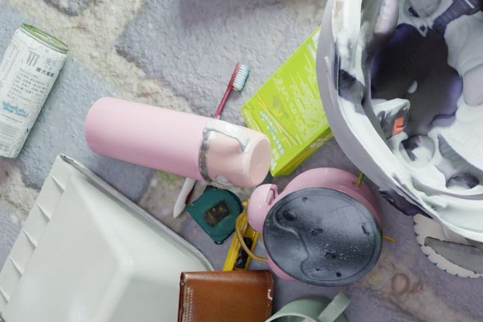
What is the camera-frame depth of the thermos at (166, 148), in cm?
63.1
